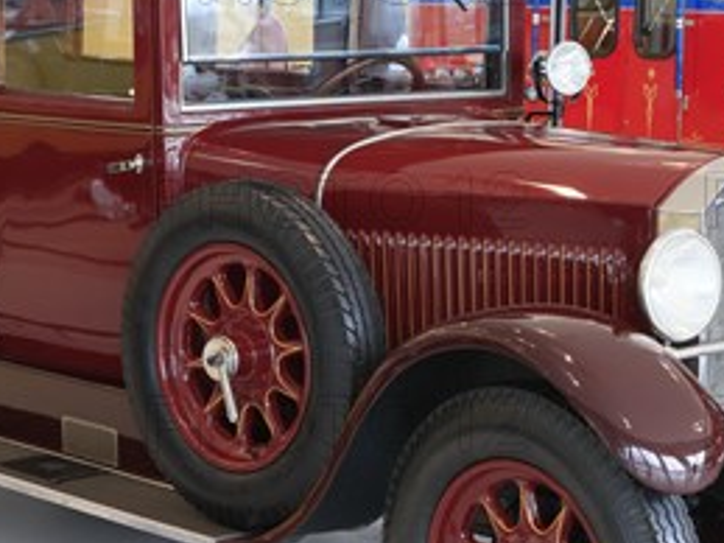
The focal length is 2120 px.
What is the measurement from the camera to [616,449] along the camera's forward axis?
3.77 metres

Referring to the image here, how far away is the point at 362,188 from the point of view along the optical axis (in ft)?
15.4

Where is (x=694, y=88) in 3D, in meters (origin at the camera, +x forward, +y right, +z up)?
(7.72, 1.21, 0.67)

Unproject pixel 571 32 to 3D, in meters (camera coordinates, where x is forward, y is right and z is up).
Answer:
(8.23, 0.81, 0.93)

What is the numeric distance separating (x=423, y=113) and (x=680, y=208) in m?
1.21

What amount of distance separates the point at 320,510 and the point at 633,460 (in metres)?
0.86

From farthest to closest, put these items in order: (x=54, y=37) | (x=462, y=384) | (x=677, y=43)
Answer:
1. (x=677, y=43)
2. (x=54, y=37)
3. (x=462, y=384)

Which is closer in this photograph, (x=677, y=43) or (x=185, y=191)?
(x=185, y=191)

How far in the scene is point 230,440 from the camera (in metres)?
4.69

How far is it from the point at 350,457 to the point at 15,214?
1.35 metres

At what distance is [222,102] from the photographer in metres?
4.99

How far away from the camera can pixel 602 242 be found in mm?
4317

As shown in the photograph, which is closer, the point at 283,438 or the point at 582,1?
the point at 283,438

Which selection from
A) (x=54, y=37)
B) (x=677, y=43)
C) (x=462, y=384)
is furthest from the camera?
(x=677, y=43)

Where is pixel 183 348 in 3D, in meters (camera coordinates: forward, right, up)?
(4.74, -0.40, -0.17)

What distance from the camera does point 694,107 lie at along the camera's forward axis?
7733 mm

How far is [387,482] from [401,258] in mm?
505

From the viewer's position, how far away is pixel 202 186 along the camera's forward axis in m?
4.80

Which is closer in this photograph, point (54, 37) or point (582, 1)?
point (54, 37)

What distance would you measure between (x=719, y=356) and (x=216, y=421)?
113cm

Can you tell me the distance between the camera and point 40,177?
5184 mm

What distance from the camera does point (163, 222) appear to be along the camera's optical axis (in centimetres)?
468

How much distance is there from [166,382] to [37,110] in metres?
0.84
